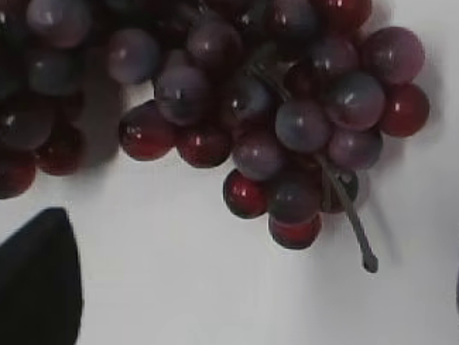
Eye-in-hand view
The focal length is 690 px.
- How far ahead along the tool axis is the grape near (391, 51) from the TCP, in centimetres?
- That'd be 10.2 centimetres.
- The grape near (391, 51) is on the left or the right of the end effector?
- Right, judging by the image.
